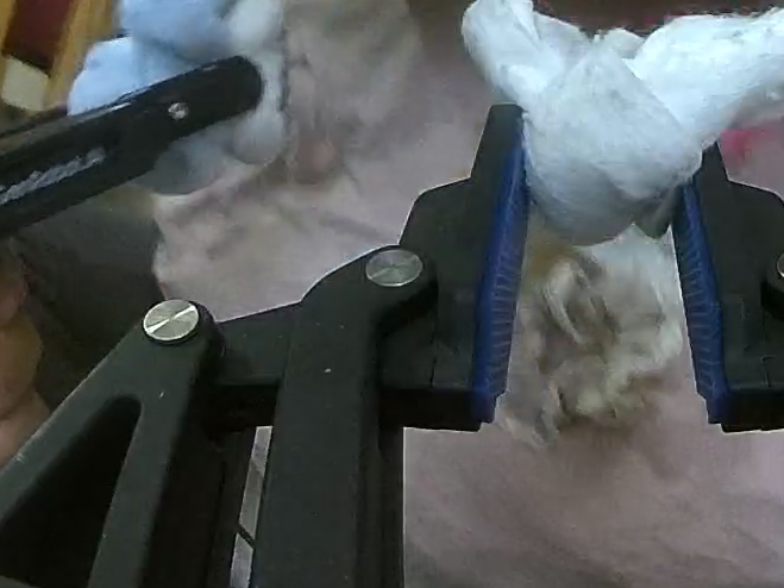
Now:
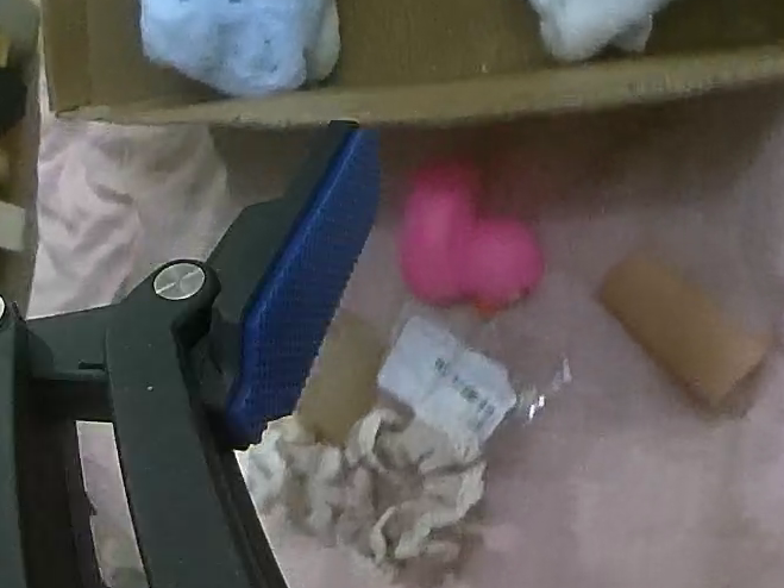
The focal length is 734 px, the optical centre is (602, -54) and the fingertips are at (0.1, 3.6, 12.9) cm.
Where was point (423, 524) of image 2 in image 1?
[619, 372]
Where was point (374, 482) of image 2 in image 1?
[549, 347]
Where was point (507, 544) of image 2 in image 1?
[684, 410]
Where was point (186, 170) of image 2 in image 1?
[371, 33]
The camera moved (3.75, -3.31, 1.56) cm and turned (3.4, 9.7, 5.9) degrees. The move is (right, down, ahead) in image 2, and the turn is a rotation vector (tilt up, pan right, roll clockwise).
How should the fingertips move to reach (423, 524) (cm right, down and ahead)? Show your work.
In image 1: (619, 372)
Lens distortion: too large to triangulate
Depth by eye ≈ 15.1 cm
Right of the camera ≈ -4.9 cm
Down from the camera ≈ 15.9 cm
From the fingertips = (right, down, depth) − fingertips = (-4.9, 15.9, 15.1) − (0.1, 3.6, 12.9) = (-5.0, 12.3, 2.2) cm
Between the fingers? no
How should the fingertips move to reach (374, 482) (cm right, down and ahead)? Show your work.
In image 1: (549, 347)
Lens distortion: too large to triangulate
Depth by eye ≈ 19.2 cm
Right of the camera ≈ -7.8 cm
Down from the camera ≈ 18.3 cm
From the fingertips = (right, down, depth) − fingertips = (-7.8, 18.3, 19.2) − (0.1, 3.6, 12.9) = (-7.9, 14.7, 6.3) cm
Between the fingers? no
